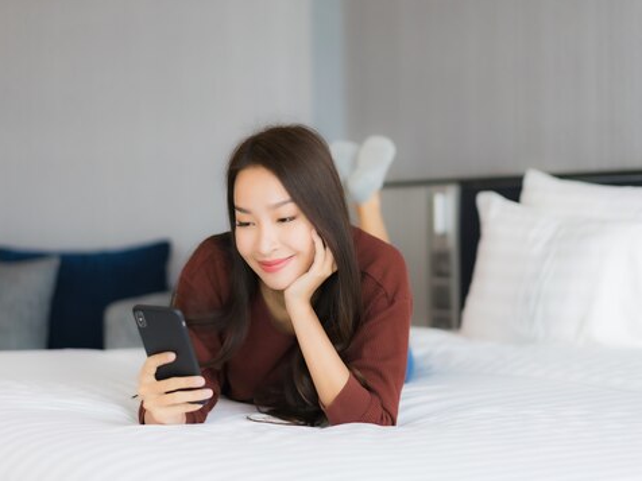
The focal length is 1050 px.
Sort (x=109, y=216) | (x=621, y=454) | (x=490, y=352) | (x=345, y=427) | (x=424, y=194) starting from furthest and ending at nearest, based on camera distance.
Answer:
(x=109, y=216) > (x=424, y=194) > (x=490, y=352) > (x=345, y=427) > (x=621, y=454)

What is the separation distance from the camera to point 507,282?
9.38 feet

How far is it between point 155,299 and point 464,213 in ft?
4.27

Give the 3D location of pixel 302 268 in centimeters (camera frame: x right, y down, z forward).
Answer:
(-3, 5, 181)

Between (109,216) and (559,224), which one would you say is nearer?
(559,224)

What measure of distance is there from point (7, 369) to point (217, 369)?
563mm

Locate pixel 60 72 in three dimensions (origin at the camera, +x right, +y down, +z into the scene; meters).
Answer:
(-1.23, -0.79, 4.94)

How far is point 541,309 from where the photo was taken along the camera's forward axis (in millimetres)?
2712

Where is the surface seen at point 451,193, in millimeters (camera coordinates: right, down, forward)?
(457, -166, 3674)

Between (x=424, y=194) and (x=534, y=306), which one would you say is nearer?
(x=534, y=306)

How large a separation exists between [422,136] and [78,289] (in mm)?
1658

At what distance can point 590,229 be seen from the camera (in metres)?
2.71

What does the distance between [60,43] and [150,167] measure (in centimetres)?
76

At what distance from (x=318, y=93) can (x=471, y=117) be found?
2.68ft

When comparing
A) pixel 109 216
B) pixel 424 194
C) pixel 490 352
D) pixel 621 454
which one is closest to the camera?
pixel 621 454

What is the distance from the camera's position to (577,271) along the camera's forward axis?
265 cm

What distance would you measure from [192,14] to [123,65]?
43 cm

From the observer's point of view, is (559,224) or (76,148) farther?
(76,148)

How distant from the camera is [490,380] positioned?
220cm

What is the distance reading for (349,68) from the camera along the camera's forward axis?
4264 millimetres

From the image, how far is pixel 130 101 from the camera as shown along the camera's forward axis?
15.8 ft

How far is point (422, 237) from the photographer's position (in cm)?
381

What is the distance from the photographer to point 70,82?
194 inches
